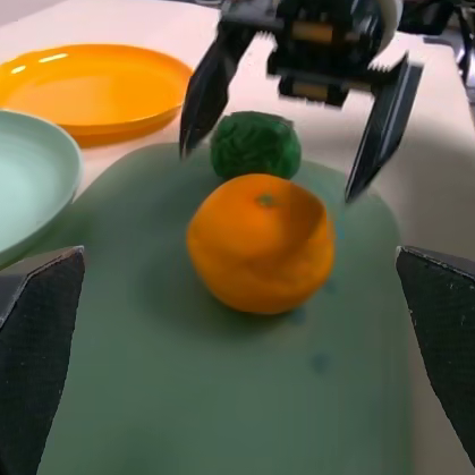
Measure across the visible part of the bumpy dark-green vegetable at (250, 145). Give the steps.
True size ~ 6.1 cm
Endpoints: (210, 146), (299, 144)
Apparent size = sqrt((299 - 210)**2 + (146 - 144)**2) = 89 px
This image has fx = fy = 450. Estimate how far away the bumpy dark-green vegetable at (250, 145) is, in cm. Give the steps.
Depth = focal length * true size / apparent size = 450 * 6.1 / 89 = 30.8 cm
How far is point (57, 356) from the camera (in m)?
0.083
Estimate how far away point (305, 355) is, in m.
0.220
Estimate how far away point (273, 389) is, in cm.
20.4
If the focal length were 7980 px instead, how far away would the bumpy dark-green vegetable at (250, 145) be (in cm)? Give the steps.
Depth = focal length * true size / apparent size = 7980 * 6.1 / 89 = 546.9 cm
